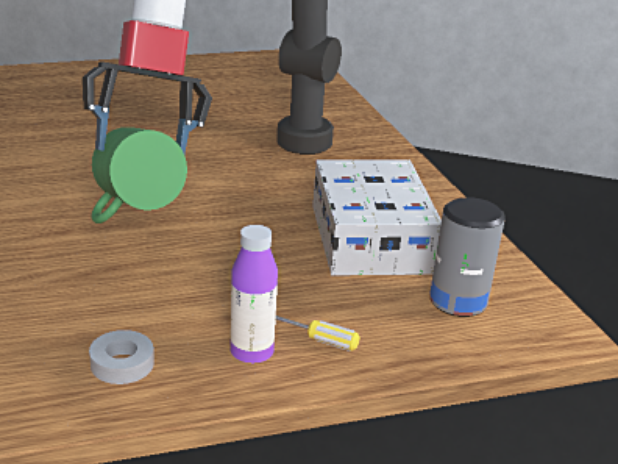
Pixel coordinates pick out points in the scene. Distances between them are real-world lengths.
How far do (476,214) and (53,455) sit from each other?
0.500m

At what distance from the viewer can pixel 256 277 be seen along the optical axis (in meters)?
0.862

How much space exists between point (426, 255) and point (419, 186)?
10.6cm

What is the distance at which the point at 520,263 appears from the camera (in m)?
1.122

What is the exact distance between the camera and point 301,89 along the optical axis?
52.53 inches

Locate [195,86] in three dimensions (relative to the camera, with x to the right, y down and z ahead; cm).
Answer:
(-13.0, -16.6, 100.8)

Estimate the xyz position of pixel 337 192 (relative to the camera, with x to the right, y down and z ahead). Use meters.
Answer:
(0.036, -0.049, 1.104)

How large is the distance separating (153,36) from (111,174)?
15.9cm

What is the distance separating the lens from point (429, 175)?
132.9 centimetres

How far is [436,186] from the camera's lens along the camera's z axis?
129.8 centimetres

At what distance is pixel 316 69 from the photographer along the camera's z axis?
130.1 cm

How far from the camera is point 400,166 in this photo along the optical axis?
1183 millimetres

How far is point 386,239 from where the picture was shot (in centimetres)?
105.2

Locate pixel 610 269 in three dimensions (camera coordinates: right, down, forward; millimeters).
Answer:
(936, 116, 2811)

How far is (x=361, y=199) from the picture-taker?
1093 mm

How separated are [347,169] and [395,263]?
16.2cm
